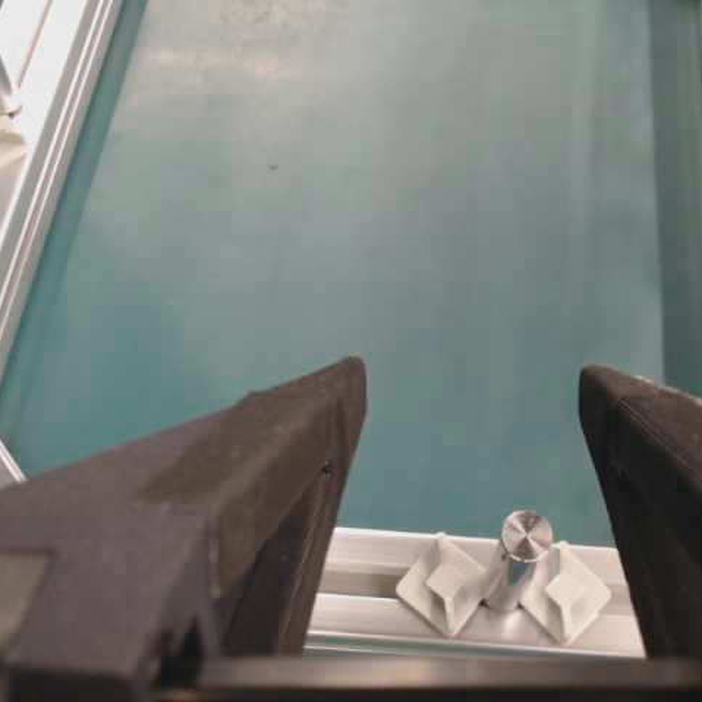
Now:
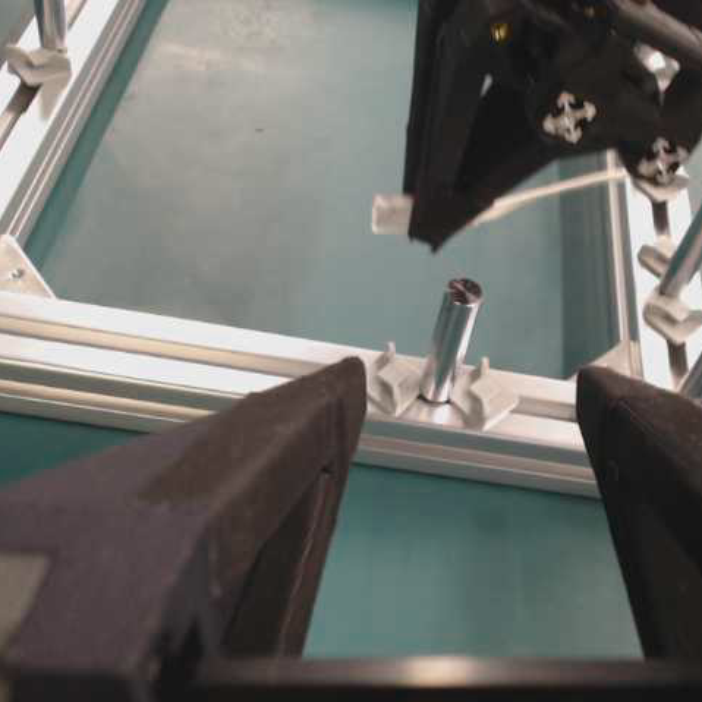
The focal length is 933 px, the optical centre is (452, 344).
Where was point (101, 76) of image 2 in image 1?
[74, 125]
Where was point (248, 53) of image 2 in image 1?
[255, 49]
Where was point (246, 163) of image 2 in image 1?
[260, 222]
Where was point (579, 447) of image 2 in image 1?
hidden
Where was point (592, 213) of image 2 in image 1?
[701, 236]
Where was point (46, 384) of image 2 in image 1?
hidden
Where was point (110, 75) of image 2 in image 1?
[88, 112]
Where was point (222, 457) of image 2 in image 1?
on the gripper
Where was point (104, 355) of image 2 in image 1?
hidden
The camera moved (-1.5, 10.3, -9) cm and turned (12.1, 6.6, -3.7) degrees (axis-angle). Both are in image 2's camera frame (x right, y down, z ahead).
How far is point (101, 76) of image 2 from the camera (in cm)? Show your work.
Same point in image 1: (74, 125)
Lens distortion: small
With the camera's turn undone = (74, 125) rotated by (-12.1, -6.6, 3.7) degrees = (-35, 292)
Disparity in y = 292 - 76 = 216 px
Pixels from centre = 292 - 344 = -52 px
Depth = (focal length * move down - pixels from centre * move ahead) / disparity = (933 * 10.3 - (-52) * (-9)) / 216 = (9609.9 - 468) / 216 = 9141.9 / 216 = 42.3 cm
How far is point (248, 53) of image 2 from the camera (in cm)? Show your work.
Same point in image 1: (255, 49)
Lens distortion: small
With the camera's turn undone = (255, 49) rotated by (-12.1, -6.6, 3.7) degrees = (164, 234)
Disparity in y = 234 - 53 = 181 px
Pixels from centre = 234 - 344 = -110 px
Depth = (focal length * move down - pixels from centre * move ahead) / disparity = (933 * 10.3 - (-110) * (-9)) / 181 = (9609.9 - 990) / 181 = 8619.9 / 181 = 47.6 cm
